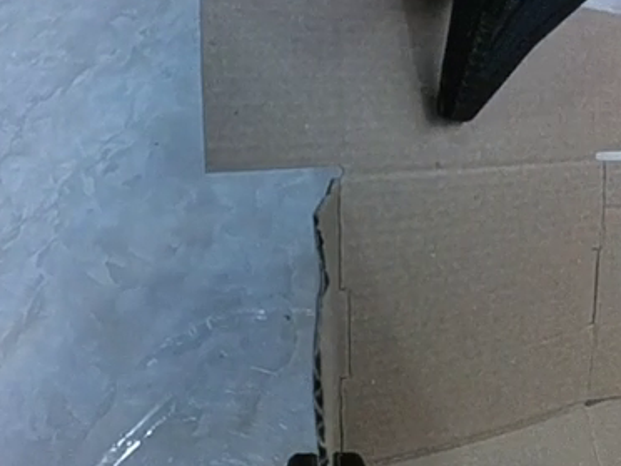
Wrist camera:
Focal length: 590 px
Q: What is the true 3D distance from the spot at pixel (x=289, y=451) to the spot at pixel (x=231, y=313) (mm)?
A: Roughly 74 mm.
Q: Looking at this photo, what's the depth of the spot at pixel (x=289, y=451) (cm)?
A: I'd estimate 25.3 cm.
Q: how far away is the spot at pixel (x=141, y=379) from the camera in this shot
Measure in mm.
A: 271 mm from the camera.
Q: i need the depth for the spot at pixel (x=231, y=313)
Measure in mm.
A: Maybe 287 mm.
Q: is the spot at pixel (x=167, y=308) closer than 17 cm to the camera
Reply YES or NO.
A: NO
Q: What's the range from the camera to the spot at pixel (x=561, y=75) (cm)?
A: The camera is 18.4 cm from the spot at pixel (x=561, y=75).
